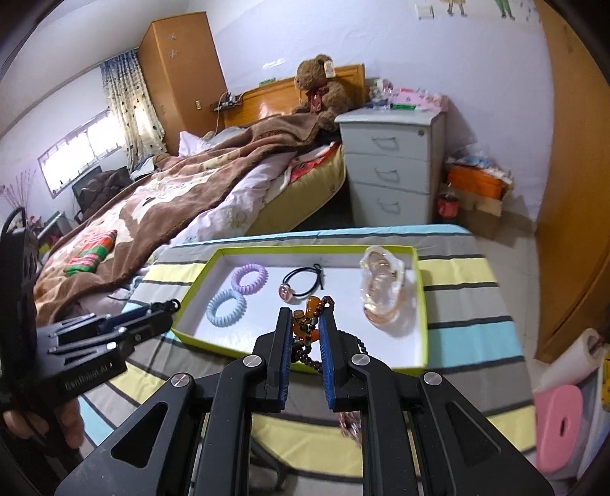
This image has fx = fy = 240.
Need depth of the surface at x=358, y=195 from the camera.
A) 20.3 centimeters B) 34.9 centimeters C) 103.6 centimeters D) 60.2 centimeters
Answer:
C
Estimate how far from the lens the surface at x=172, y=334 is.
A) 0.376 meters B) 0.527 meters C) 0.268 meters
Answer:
C
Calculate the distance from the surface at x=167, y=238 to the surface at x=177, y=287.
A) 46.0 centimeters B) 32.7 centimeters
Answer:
B
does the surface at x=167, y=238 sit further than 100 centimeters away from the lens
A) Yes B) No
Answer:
B
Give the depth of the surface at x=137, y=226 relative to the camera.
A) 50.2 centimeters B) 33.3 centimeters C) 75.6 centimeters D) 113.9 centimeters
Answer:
C
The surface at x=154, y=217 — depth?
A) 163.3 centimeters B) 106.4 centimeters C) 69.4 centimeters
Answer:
C
